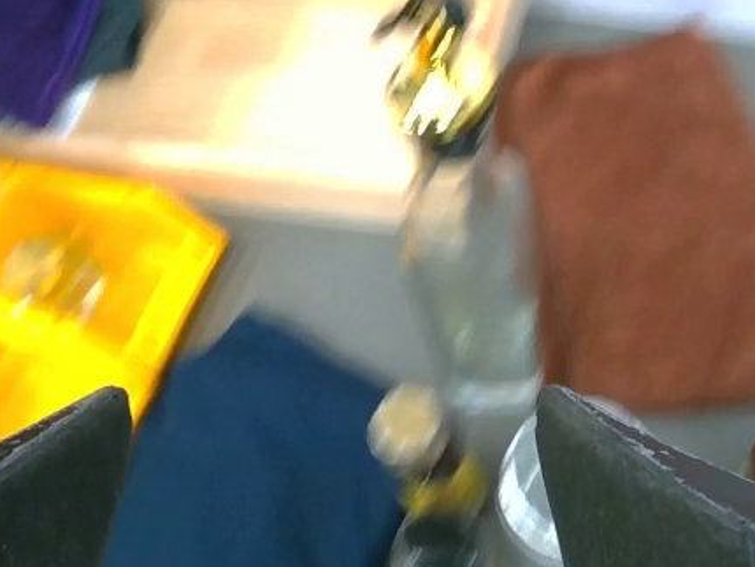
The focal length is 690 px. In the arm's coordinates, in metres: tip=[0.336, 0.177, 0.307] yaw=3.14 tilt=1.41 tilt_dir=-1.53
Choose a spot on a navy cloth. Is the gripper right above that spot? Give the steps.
Navy cloth: at (257, 518)
Where the gripper would land: (440, 559)
Gap right in the image ≈ -0.113 m
Gap up in the image ≈ 0.040 m
Image right, in the arm's axes = (cos(yaw), sin(yaw)) = (cos(3.14), sin(3.14)) = (-1.000, 0.002)
Image up, in the arm's axes = (-sin(yaw), cos(yaw)) = (-0.002, -1.000)
Move = gap right × image right + gap up × image up = -0.113 × (-1.000, 0.002) + 0.040 × (-0.002, -1.000) = (0.113, -0.040) m
Target = tip + move = (0.336, 0.177) + (0.113, -0.040) = (0.449, 0.137) m
Distance to move = √(0.113² + (-0.040)²) = 0.120 m
Lined up (within 0.02 m)? 0.120 ≥ 0.02, so no
